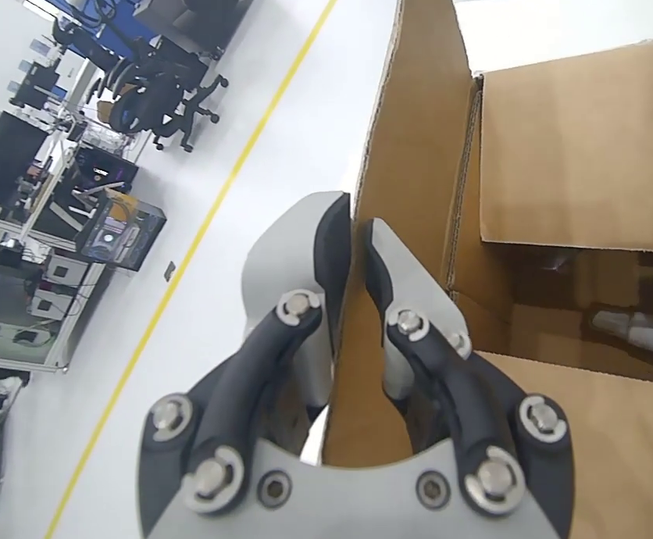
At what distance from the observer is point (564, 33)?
1.303 feet

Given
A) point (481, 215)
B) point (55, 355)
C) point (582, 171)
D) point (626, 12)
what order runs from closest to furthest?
point (582, 171)
point (481, 215)
point (626, 12)
point (55, 355)

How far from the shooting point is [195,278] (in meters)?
2.250

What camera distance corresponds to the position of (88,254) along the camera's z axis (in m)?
2.744

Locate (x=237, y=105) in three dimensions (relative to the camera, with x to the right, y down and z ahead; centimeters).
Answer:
(-65.1, -117.8, 263.1)

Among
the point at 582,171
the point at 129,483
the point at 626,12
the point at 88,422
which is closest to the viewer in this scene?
the point at 582,171

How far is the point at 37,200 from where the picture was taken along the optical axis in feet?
8.683

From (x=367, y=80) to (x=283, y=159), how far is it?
60.4 centimetres

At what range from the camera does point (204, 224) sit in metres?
2.402

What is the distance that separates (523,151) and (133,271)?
314.3 centimetres

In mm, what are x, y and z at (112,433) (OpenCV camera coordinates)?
(-1273, 973, 2385)

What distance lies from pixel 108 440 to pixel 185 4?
10.518ft

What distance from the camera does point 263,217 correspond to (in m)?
1.945

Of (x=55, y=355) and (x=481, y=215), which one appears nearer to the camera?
(x=481, y=215)

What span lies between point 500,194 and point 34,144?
12.568ft

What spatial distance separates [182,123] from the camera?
290.6 cm

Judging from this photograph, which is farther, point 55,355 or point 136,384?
point 55,355

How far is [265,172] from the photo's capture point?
81.77 inches

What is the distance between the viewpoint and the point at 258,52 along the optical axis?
2.680m

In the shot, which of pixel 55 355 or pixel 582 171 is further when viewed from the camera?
pixel 55 355

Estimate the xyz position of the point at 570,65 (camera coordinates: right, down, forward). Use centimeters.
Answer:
(13.6, -11.3, 18.3)

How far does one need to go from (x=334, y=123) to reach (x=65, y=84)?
4.739 metres

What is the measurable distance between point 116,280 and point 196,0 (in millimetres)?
2406
